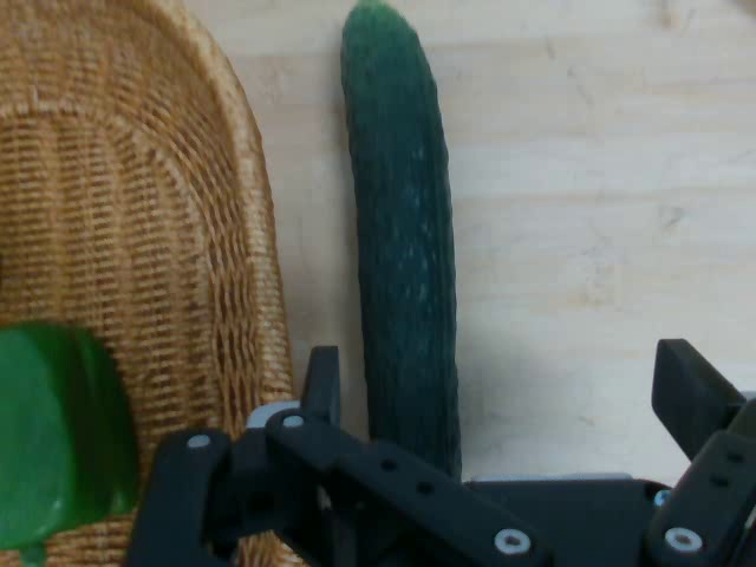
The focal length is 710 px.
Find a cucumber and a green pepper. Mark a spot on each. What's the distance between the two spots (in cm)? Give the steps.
Cucumber: pixel (397, 147), depth ≈ 26.7 cm
Green pepper: pixel (69, 461), depth ≈ 23.5 cm
Gap in the image plane ≈ 15.3 cm
Depth gap = 26.7 - 23.5 = 3.2 cm
Straight-line distance = sqrt(gap in the image plane^2 + depth gap^2) = sqrt(15.3^2 + 3.2^2) = 15.6 cm
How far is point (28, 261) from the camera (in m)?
0.311
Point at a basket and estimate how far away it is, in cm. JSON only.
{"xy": [137, 230], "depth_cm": 30.7}
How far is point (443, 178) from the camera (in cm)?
26.9
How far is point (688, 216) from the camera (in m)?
0.281
